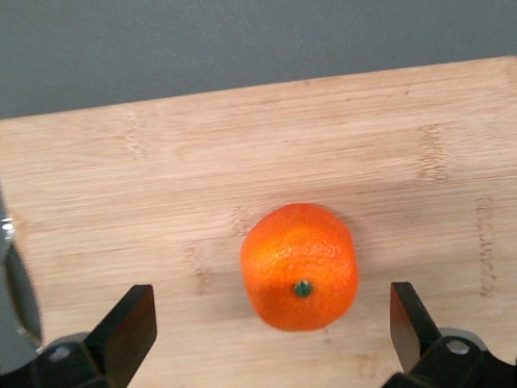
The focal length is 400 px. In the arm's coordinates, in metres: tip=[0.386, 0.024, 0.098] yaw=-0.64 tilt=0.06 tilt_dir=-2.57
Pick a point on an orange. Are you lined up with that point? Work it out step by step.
Orange: at (300, 273)
Where the gripper would land: (281, 267)
Gap right in the picture ≈ 0.010 m
Gap up in the picture ≈ -0.003 m
Picture right, in the arm's axes = (cos(yaw), sin(yaw)) = (cos(-0.64), sin(-0.64)) = (0.802, -0.597)
Picture up, in the arm's axes = (-sin(yaw), cos(yaw)) = (0.597, 0.802)
Move = gap right × picture right + gap up × picture up = 0.010 × (0.802, -0.597) + (-0.003) × (0.597, 0.802) = (0.006, -0.008) m
Target = tip + move = (0.386, 0.024) + (0.006, -0.008) = (0.392, 0.016) m
Length of the move = √(0.006² + (-0.008)²) = 0.010 m
Lined up (within 0.02 m)? 0.010 < 0.02, so yes
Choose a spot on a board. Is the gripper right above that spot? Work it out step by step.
Board: at (145, 191)
Where the gripper would land: (281, 267)
Gap right in the picture ≈ -0.089 m
Gap up in the picture ≈ 0.029 m
Picture right, in the arm's axes = (cos(yaw), sin(yaw)) = (cos(-0.64), sin(-0.64)) = (0.802, -0.597)
Picture up, in the arm's axes = (-sin(yaw), cos(yaw)) = (0.597, 0.802)
Move = gap right × picture right + gap up × picture up = -0.089 × (0.802, -0.597) + 0.029 × (0.597, 0.802) = (-0.054, 0.076) m
Target = tip + move = (0.386, 0.024) + (-0.054, 0.076) = (0.332, 0.100) m
Length of the move = √((-0.054)² + 0.076²) = 0.093 m
Lined up (within 0.02 m)? 0.093 ≥ 0.02, so no
